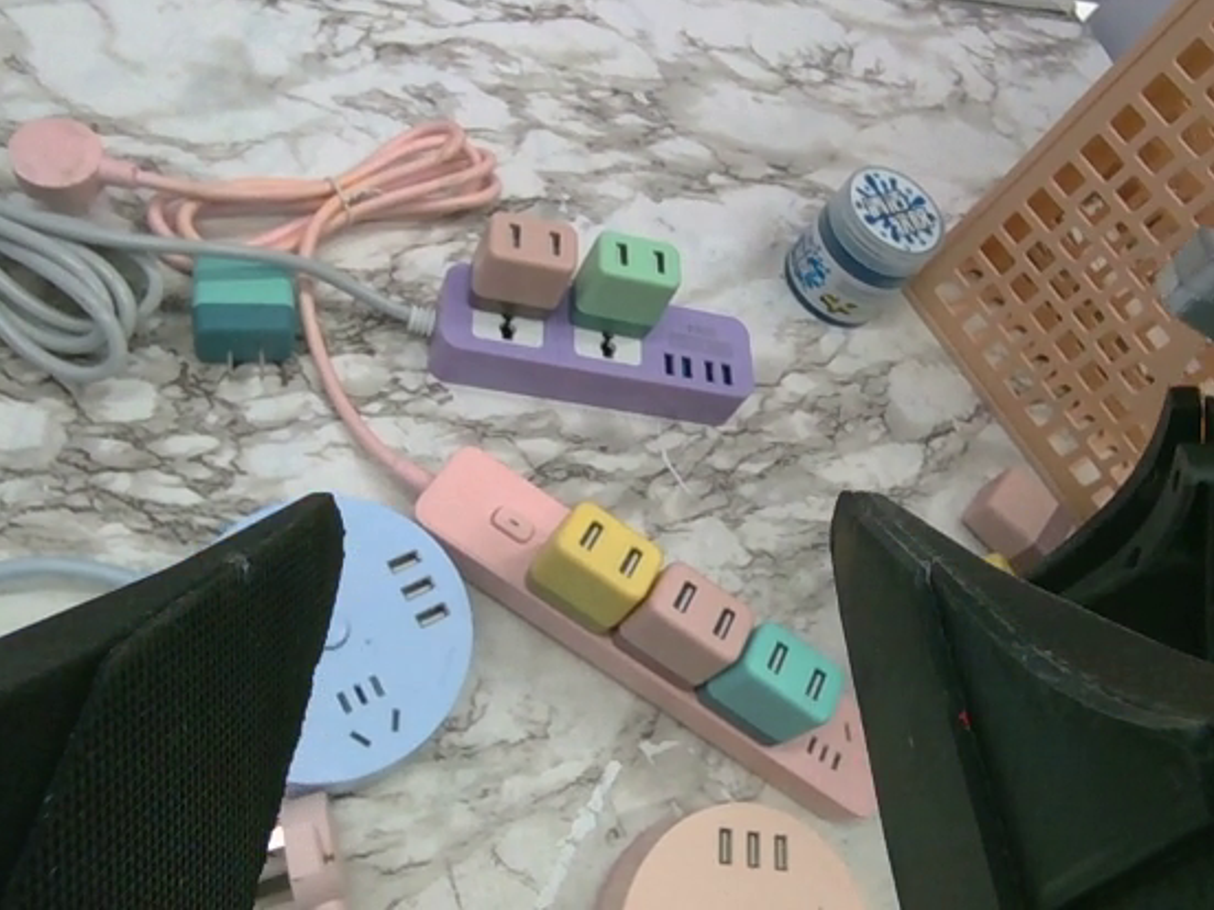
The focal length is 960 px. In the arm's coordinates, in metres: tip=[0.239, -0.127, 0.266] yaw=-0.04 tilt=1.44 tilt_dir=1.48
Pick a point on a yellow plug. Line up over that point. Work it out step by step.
Yellow plug: at (594, 568)
Where the gripper would land: (379, 780)
Gap right in the picture ≈ 0.063 m
Gap up in the picture ≈ 0.069 m
Picture right, in the arm's axes = (cos(yaw), sin(yaw)) = (cos(-0.04), sin(-0.04)) = (0.999, -0.040)
Picture up, in the arm's axes = (-sin(yaw), cos(yaw)) = (0.040, 0.999)
Move = gap right × picture right + gap up × picture up = 0.063 × (0.999, -0.040) + 0.069 × (0.040, 0.999) = (0.066, 0.066) m
Target = tip + move = (0.239, -0.127) + (0.066, 0.066) = (0.305, -0.061) m
Distance to move = √(0.066² + 0.066²) = 0.093 m
Already lined up (within 0.02 m)? 0.093 ≥ 0.02, so no
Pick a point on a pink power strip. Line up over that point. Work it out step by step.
Pink power strip: at (491, 515)
Where the gripper would land: (379, 780)
Gap right in the picture ≈ 0.032 m
Gap up in the picture ≈ 0.104 m
Picture right, in the arm's axes = (cos(yaw), sin(yaw)) = (cos(-0.04), sin(-0.04)) = (0.999, -0.040)
Picture up, in the arm's axes = (-sin(yaw), cos(yaw)) = (0.040, 0.999)
Move = gap right × picture right + gap up × picture up = 0.032 × (0.999, -0.040) + 0.104 × (0.040, 0.999) = (0.036, 0.103) m
Target = tip + move = (0.239, -0.127) + (0.036, 0.103) = (0.275, -0.024) m
Distance to move = √(0.036² + 0.103²) = 0.109 m
Already lined up (within 0.02 m)? 0.109 ≥ 0.02, so no
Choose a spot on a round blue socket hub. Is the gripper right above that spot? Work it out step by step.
Round blue socket hub: at (401, 636)
Where the gripper would land: (379, 780)
Gap right in the picture ≈ 0.001 m
Gap up in the picture ≈ 0.049 m
Picture right, in the arm's axes = (cos(yaw), sin(yaw)) = (cos(-0.04), sin(-0.04)) = (0.999, -0.040)
Picture up, in the arm's axes = (-sin(yaw), cos(yaw)) = (0.040, 0.999)
Move = gap right × picture right + gap up × picture up = 0.001 × (0.999, -0.040) + 0.049 × (0.040, 0.999) = (0.003, 0.049) m
Target = tip + move = (0.239, -0.127) + (0.003, 0.049) = (0.242, -0.078) m
Distance to move = √(0.003² + 0.049²) = 0.049 m
Lined up (within 0.02 m)? 0.049 ≥ 0.02, so no
